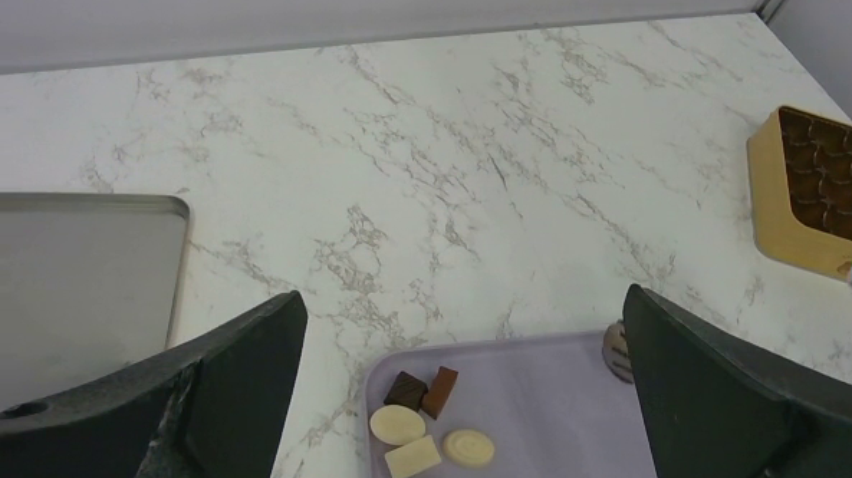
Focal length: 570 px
If every pixel's y were replaced by height minus y, which side would the lilac tray seen at (561, 418) land on, left or right?
Answer: right
The lilac tray seen at (561, 418) should sit in the middle of the final image. Adding canvas is not allowed, only trimming: which side, left or right?
Answer: left
To blur out the part of the metal tray seen at (91, 261) for privacy, which half of the image should I blur, left or right?
Answer: left
